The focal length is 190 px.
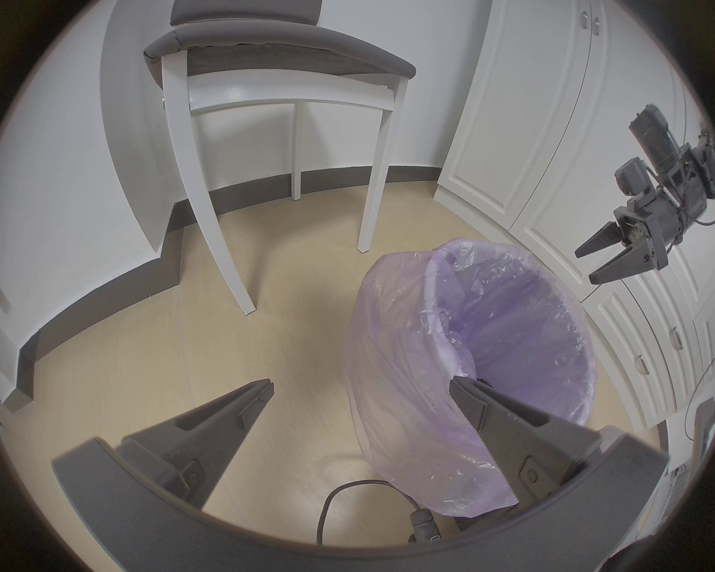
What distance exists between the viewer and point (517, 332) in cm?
21.8

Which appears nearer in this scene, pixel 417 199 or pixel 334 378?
pixel 334 378

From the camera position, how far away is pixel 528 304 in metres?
0.204

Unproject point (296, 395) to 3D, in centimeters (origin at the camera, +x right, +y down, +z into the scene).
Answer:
(-9.9, 17.9, 28.4)

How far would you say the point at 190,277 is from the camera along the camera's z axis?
0.389 metres

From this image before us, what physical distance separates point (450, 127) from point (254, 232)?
3.803 ft

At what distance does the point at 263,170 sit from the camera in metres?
0.556

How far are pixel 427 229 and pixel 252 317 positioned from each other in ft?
2.077

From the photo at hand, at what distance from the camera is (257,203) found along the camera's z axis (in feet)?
2.041

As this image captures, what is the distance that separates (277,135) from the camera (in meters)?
0.495

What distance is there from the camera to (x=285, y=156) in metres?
0.566

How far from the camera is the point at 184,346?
0.289 m

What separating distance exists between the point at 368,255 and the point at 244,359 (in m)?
0.391

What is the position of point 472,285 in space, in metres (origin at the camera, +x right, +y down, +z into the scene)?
(0.148, -0.001, 0.223)

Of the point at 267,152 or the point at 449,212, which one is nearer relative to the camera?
the point at 267,152

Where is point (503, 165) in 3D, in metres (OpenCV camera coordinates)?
(0.548, -0.455, 0.533)

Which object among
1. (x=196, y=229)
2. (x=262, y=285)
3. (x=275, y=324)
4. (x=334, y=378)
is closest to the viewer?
(x=334, y=378)

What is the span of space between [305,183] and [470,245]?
2.251ft

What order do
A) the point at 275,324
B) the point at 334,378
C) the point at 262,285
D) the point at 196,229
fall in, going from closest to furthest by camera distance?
the point at 334,378
the point at 275,324
the point at 262,285
the point at 196,229

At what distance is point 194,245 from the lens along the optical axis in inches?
18.12

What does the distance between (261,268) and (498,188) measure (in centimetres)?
86.6

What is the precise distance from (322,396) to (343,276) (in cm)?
27.2

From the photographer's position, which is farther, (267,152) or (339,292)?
(267,152)
